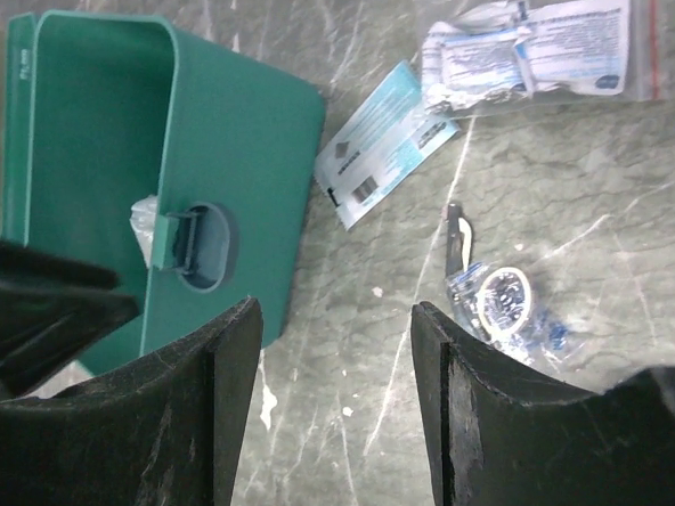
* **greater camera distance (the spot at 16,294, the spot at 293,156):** the spot at 293,156
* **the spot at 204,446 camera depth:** 97 millimetres
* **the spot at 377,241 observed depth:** 301 millimetres
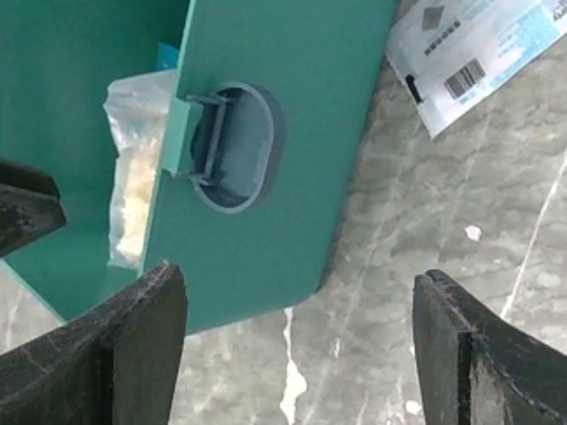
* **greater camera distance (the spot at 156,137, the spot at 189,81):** the spot at 156,137
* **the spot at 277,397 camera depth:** 405 millimetres
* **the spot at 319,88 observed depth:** 303 millimetres
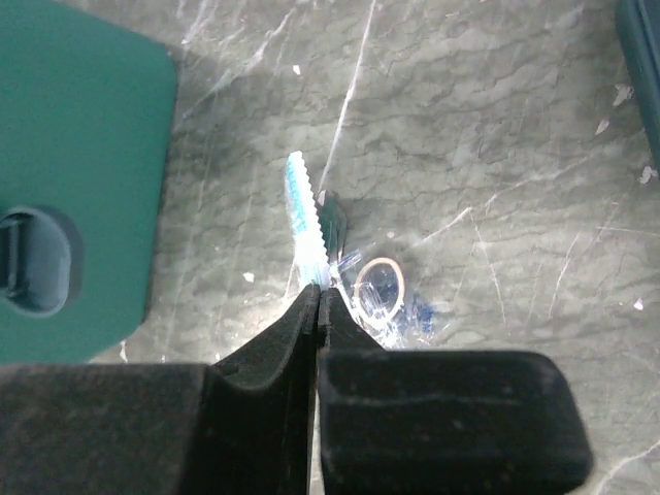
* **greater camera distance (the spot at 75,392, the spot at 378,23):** the spot at 378,23
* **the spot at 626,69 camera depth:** 188 millimetres
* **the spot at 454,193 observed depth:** 221 millimetres
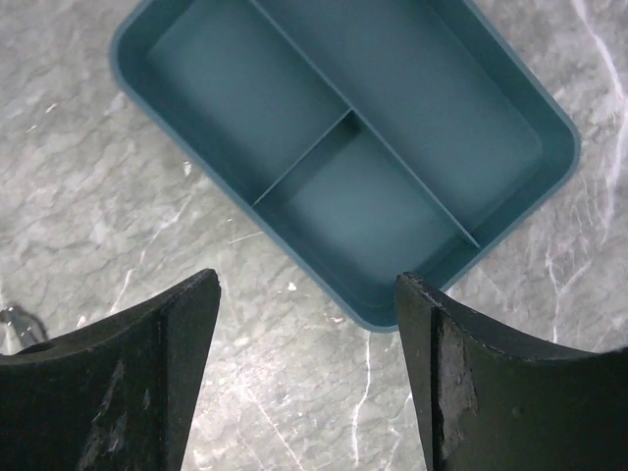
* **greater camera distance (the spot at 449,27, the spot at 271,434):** the spot at 271,434
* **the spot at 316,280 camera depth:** 210 millimetres
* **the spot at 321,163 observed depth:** 226 millimetres
